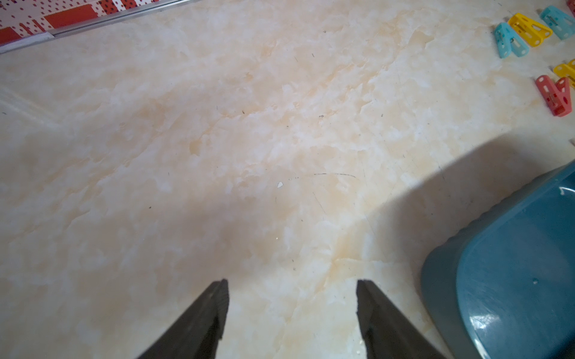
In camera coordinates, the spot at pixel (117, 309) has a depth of 7 in.
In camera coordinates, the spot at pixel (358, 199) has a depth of 9 in.
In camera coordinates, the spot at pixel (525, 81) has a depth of 11 in.
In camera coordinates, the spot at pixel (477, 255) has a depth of 8 in.
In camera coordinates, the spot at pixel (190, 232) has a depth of 8 in.
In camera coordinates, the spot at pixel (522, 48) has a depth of 11 in.
